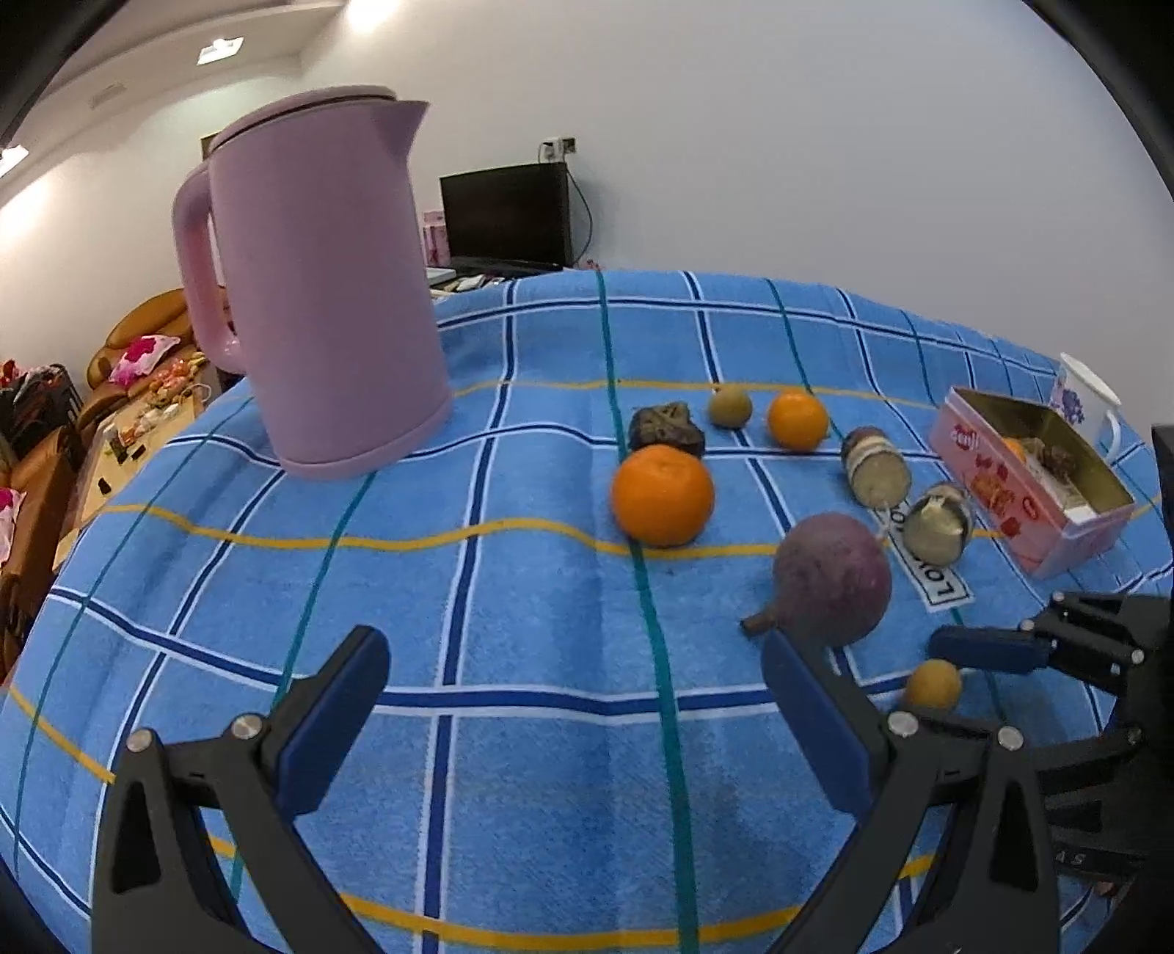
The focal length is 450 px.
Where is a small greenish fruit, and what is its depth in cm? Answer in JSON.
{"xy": [729, 406], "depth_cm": 27.0}
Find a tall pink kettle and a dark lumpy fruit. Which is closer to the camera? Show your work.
Tall pink kettle: at (323, 294), depth ≈ 19.1 cm
Dark lumpy fruit: at (665, 426), depth ≈ 23.5 cm
Comparison: 19.1 < 23.5
Closer: tall pink kettle
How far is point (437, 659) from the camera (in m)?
0.15
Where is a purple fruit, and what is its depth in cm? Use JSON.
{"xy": [832, 580], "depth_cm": 13.5}
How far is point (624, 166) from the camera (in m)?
1.30
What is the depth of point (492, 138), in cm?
154.0
